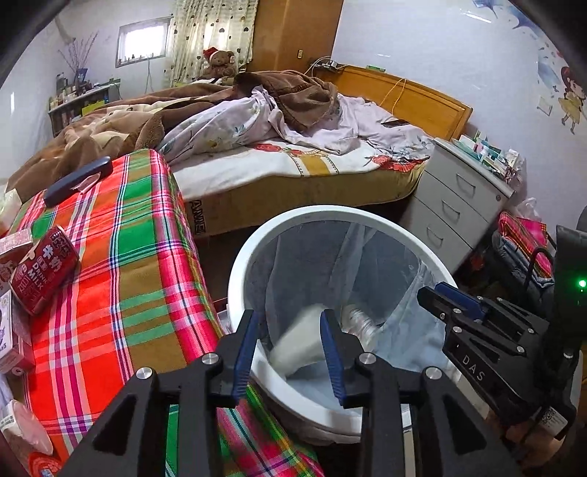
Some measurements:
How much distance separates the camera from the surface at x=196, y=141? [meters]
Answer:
approx. 0.507 m
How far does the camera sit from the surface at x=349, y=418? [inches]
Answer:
approx. 4.4 in
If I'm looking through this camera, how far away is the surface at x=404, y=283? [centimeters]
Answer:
approx. 27.0 cm
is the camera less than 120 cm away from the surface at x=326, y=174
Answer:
yes
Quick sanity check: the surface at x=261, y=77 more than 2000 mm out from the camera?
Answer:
no
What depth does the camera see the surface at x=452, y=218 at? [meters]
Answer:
approx. 0.749 m
